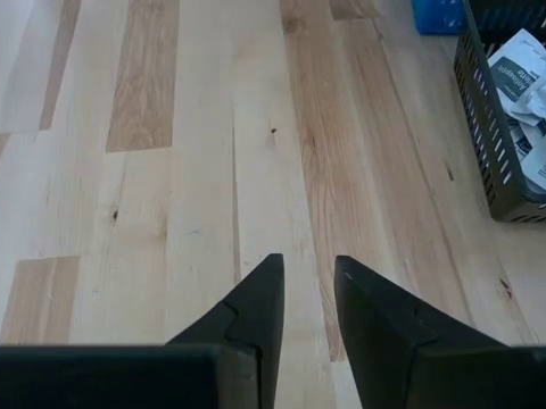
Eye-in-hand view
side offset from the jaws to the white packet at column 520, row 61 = 14.6 cm to the right.
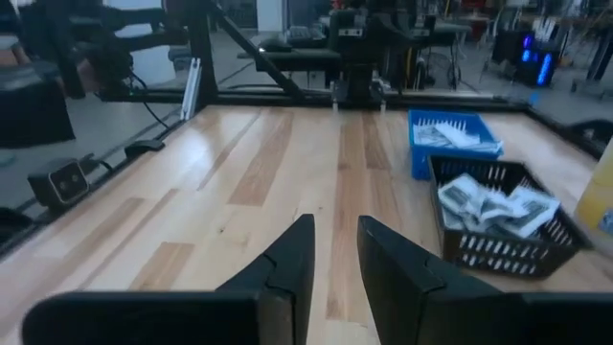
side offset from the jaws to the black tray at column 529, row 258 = 17.2 cm to the right.
